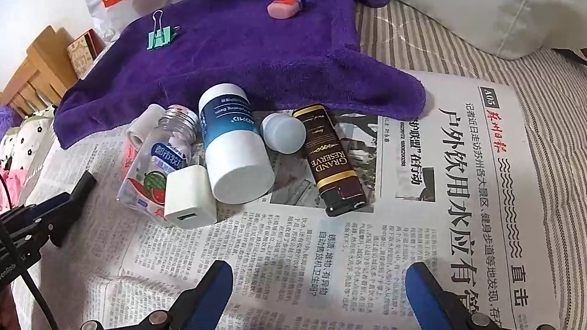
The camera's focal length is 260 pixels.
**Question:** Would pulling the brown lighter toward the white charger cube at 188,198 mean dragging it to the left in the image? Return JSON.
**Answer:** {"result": "yes"}

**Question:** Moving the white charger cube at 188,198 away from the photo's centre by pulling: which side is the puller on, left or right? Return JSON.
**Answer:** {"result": "left"}

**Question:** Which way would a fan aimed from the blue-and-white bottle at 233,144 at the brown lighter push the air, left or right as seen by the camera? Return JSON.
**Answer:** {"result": "right"}

